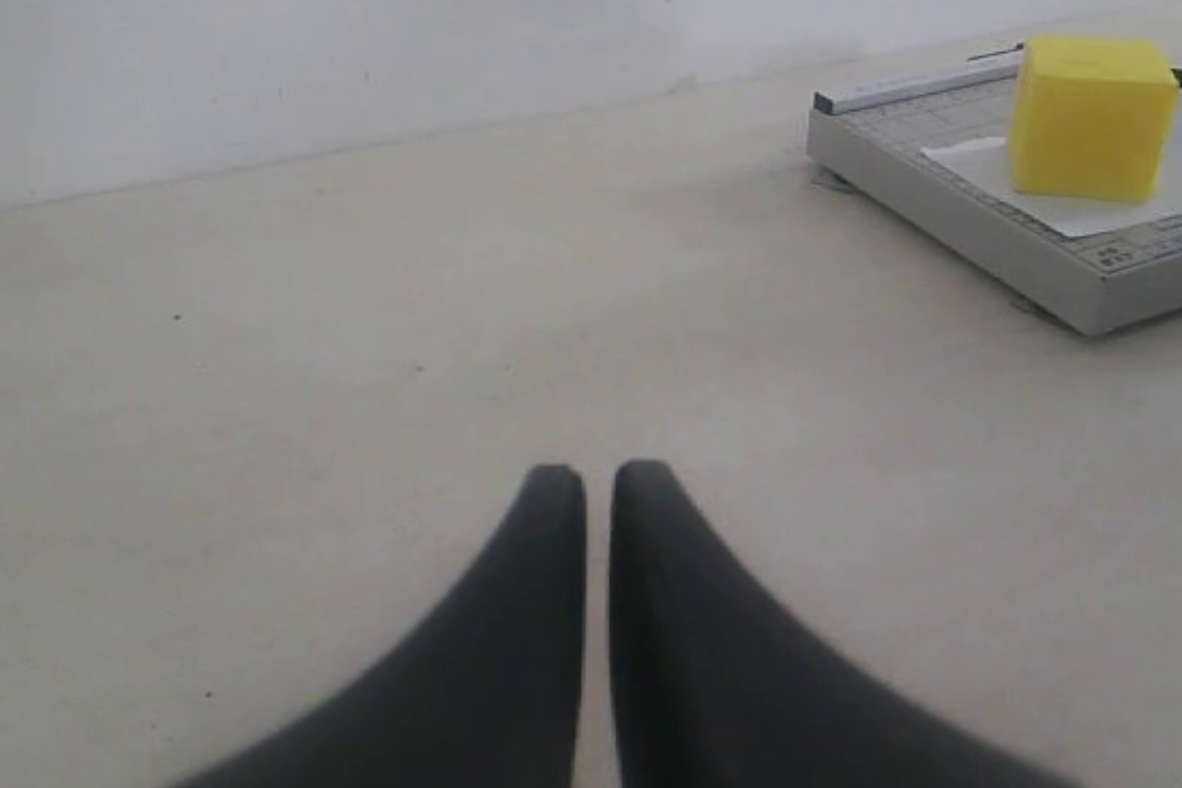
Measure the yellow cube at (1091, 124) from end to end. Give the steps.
Physical size ≈ 7.9 cm
Endpoints: (1085, 195), (1100, 39)
Size in the image = √((1100 - 1085)² + (195 - 39)²) = 157 px
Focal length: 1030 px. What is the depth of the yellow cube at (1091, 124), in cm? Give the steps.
Depth = focal length · physical size / size in the image = 1030 · 7.9 / 157 = 51.8 cm
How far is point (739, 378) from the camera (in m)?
0.45
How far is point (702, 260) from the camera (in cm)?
53.6
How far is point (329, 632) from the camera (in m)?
0.34
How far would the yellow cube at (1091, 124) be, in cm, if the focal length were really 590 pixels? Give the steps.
Depth = focal length · physical size / size in the image = 590 · 7.9 / 157 = 29.7 cm
